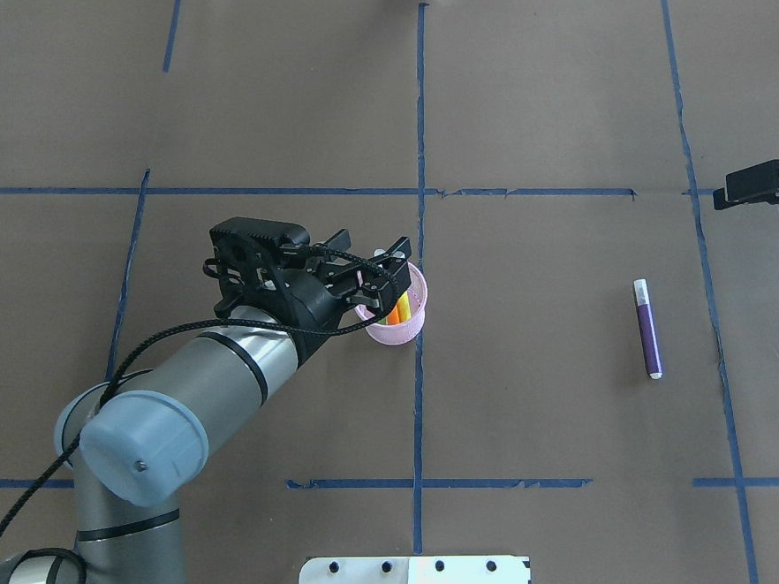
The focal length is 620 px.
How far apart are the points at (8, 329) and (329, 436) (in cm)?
45.6
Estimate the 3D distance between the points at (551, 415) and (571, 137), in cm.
41.6
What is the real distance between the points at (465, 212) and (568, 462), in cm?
36.4
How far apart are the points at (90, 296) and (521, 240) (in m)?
0.594
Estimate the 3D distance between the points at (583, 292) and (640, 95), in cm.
34.8
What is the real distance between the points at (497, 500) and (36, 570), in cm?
47.7
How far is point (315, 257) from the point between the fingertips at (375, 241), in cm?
7.7
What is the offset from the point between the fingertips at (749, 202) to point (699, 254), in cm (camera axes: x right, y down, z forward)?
2.2, 5.5, 17.9
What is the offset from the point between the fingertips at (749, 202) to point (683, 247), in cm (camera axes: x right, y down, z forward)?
0.1, 4.5, 18.5
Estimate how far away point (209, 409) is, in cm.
43.5
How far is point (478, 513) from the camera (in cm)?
74.2
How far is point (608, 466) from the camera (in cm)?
76.6
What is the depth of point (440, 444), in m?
0.774
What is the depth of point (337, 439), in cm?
77.5
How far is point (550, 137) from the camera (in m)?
0.934
